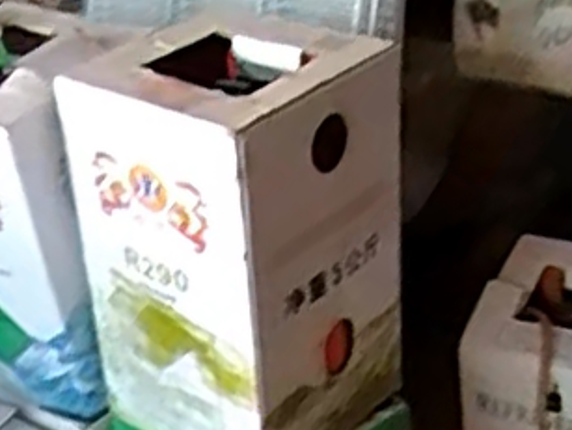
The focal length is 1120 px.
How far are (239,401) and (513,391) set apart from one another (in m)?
0.47

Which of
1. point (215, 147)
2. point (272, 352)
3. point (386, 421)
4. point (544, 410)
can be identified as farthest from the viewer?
point (544, 410)

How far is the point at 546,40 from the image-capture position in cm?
157.8

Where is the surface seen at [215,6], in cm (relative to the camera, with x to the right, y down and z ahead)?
(-9.5, -27.7, 149.7)

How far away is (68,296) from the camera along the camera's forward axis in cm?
122.6

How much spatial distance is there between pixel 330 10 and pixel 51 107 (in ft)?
1.50

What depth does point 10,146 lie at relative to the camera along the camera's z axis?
3.676ft

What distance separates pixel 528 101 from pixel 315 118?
1.08 metres

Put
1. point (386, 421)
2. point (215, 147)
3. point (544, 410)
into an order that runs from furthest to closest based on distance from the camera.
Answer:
point (544, 410)
point (386, 421)
point (215, 147)

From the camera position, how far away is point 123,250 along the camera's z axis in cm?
114.0

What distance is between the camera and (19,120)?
3.680ft

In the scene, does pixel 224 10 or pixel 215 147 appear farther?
pixel 224 10

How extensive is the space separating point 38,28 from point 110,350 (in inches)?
14.82

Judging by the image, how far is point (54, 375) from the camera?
1272 mm

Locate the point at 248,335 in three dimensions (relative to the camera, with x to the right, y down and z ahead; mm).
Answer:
(-35, 115, 1062)

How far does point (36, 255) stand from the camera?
1180 mm

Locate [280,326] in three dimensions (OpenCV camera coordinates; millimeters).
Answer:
(-6, 108, 1089)

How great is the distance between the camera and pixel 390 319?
1256 millimetres

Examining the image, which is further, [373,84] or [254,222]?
[373,84]

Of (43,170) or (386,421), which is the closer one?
(43,170)

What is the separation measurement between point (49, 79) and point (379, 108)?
0.33m

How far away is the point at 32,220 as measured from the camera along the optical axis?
45.62 inches

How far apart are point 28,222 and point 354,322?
363 millimetres
